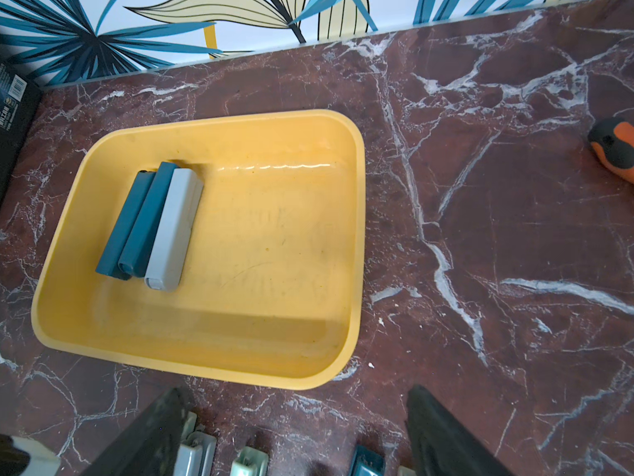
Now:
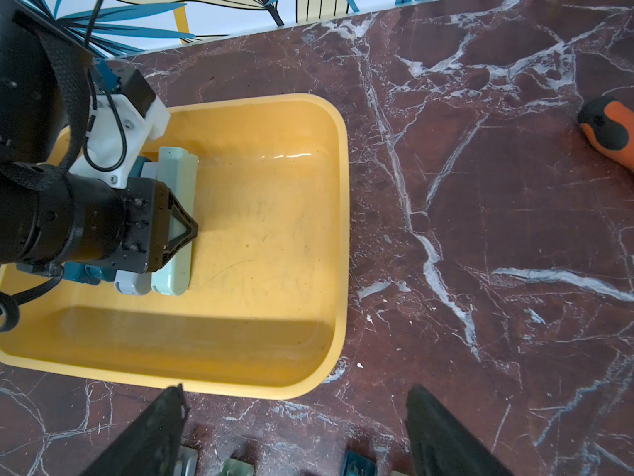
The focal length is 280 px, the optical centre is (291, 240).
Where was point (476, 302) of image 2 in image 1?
[485, 309]
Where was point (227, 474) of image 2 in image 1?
[244, 460]
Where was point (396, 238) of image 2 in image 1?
[408, 246]
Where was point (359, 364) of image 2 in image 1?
[370, 364]
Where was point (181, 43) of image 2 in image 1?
[209, 58]
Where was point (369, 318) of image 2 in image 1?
[381, 321]
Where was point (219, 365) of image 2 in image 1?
[239, 358]
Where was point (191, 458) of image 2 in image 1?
[210, 444]
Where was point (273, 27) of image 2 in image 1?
[296, 44]
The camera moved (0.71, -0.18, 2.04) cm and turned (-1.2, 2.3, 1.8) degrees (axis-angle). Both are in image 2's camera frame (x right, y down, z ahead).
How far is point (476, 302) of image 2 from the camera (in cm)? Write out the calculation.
Same point in image 1: (485, 309)
Lens distortion: small
With the camera's turn undone = (485, 309) rotated by (1.2, -2.3, -1.8) degrees = (470, 295)
Disparity in y = 295 - 302 = -7 px, too small to triangulate
Estimated depth ≈ 25.2 cm
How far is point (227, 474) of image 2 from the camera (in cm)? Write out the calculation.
Same point in image 1: (244, 460)
Lens distortion: small, but non-square pixels can throw off triangulation
Estimated depth ≈ 23.9 cm
